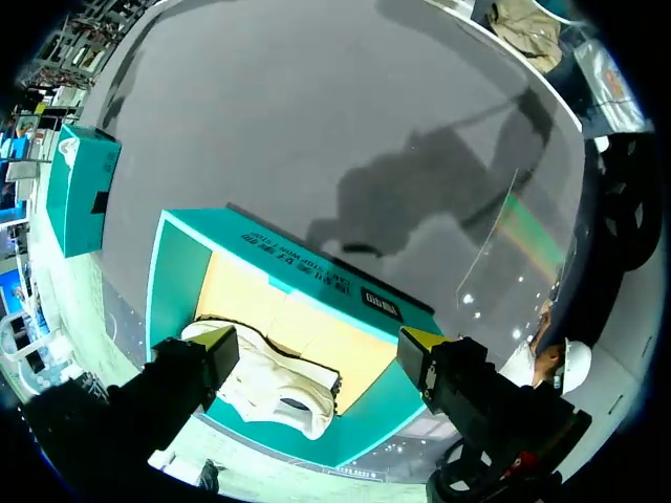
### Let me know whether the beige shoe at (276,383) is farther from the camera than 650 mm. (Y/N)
N

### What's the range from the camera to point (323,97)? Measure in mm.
It's about 280 mm away.

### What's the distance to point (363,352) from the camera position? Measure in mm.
It's 343 mm away.

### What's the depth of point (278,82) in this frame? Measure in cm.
I'd estimate 27.9 cm.

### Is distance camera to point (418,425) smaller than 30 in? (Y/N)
Y

